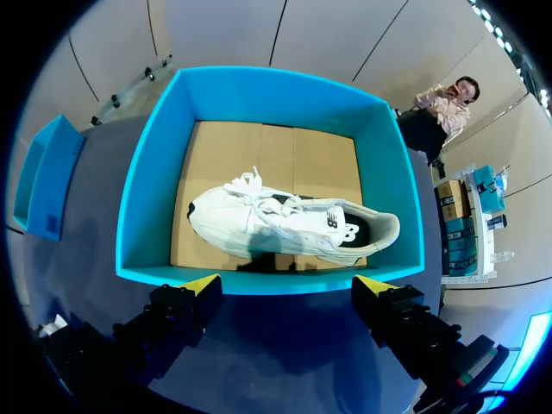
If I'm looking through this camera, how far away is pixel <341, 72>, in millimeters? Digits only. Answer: 1277
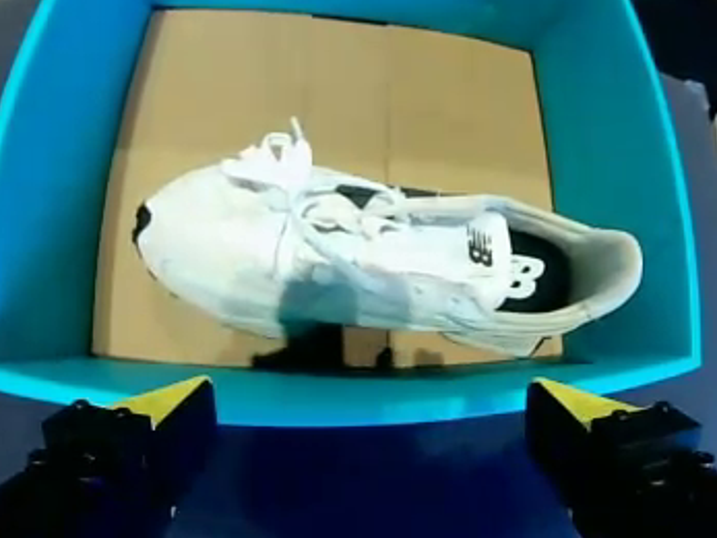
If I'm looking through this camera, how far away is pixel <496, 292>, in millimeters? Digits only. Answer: 204
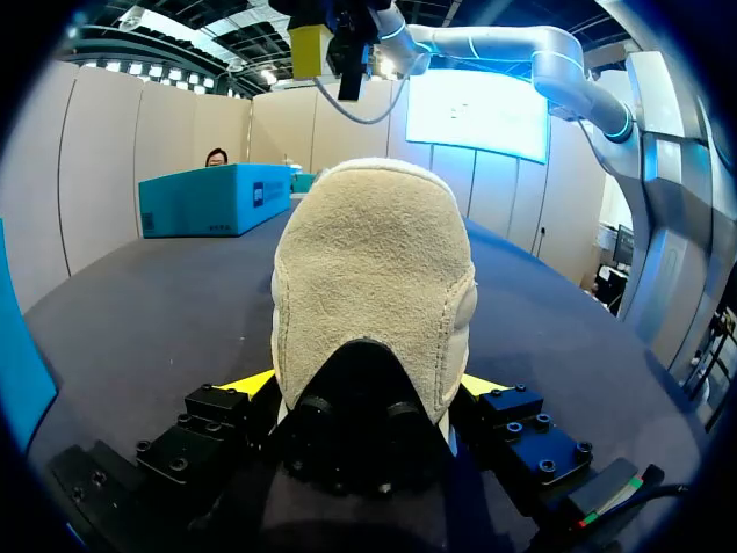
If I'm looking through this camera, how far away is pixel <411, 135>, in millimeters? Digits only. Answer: 1616
